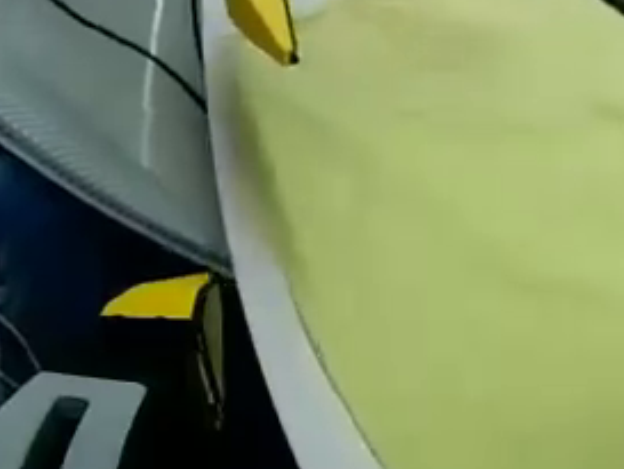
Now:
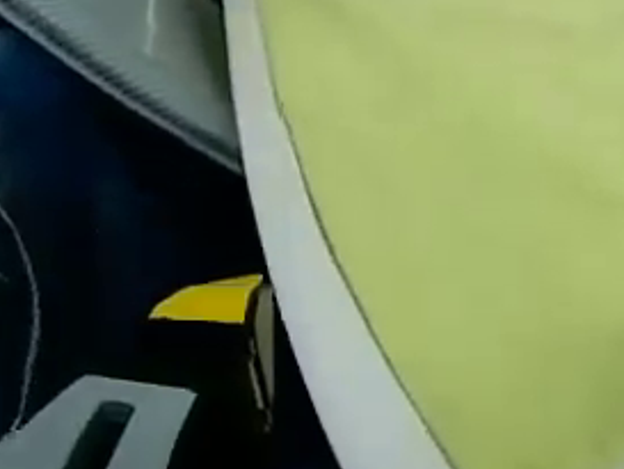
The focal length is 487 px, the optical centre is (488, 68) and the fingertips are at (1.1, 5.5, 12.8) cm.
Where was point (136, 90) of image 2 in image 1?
[126, 209]
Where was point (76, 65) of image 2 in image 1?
[69, 187]
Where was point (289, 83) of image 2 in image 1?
[274, 201]
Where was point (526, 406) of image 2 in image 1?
out of view
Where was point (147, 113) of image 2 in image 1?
[140, 231]
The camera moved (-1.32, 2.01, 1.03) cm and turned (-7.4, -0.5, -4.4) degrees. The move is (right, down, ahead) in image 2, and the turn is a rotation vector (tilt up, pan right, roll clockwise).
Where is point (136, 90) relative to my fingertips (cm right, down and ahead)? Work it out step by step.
In image 1: (126, 209)
Lens distortion: too large to triangulate
Depth by eye ~ 17.2 cm
Right of the camera ~ -15.4 cm
Down from the camera ~ 1.0 cm
Offset = (right, down, depth) - fingertips = (-15.4, 1.0, 17.2) - (1.1, 5.5, 12.8) = (-16.5, -4.5, 4.4) cm
Between the fingers? no
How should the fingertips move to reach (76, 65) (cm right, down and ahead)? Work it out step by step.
In image 1: (69, 187)
Lens distortion: too large to triangulate
Depth by eye ~ 14.7 cm
Right of the camera ~ -16.9 cm
Down from the camera ~ -0.1 cm
Offset = (right, down, depth) - fingertips = (-16.9, -0.1, 14.7) - (1.1, 5.5, 12.8) = (-18.0, -5.6, 1.9) cm
Between the fingers? no
